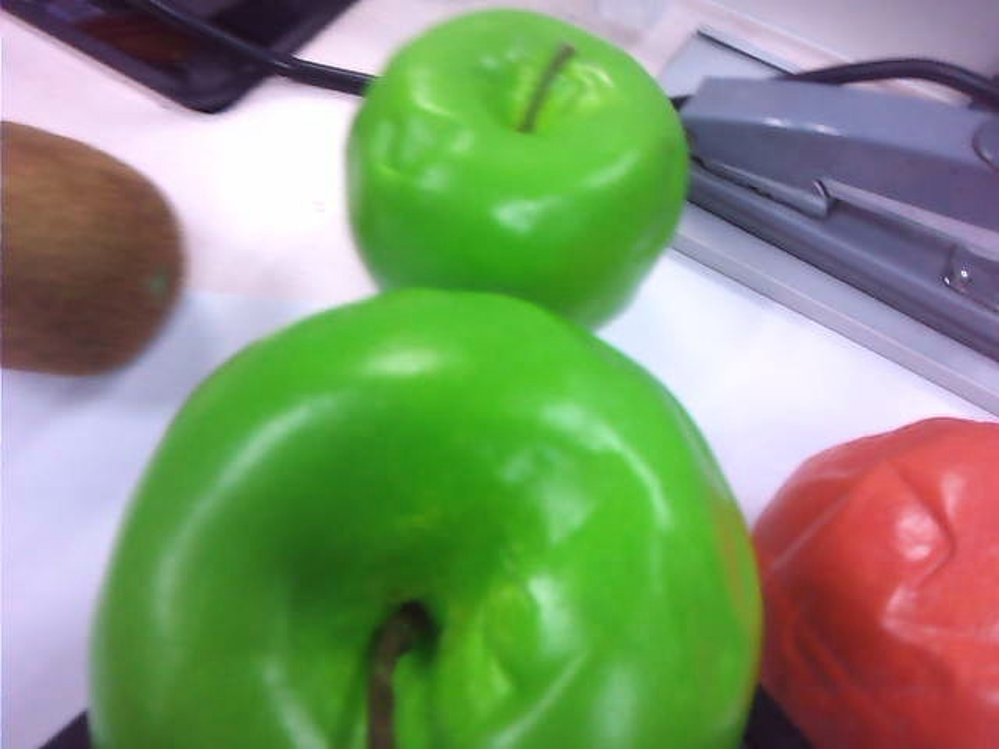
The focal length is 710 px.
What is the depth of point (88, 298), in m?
0.157
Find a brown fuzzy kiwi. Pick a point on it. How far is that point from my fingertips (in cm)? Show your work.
Where the fingertips would meet: at (442, 648), depth: about 9.6 cm
Brown fuzzy kiwi: at (91, 266), depth: about 15.6 cm
Forward = object depth - fingertip depth = 15.6 - 9.6 = 6.0 cm
Right of the fingertips: about -8.2 cm
Down from the fingertips: about -6.0 cm
Straight-line distance = sqrt(forward^2 + right^2 + down^2) = sqrt(6.0^2 + (-8.2)^2 + (-6.0)^2) = 11.8 cm
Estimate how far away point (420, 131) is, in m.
0.144
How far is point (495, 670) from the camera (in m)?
0.068
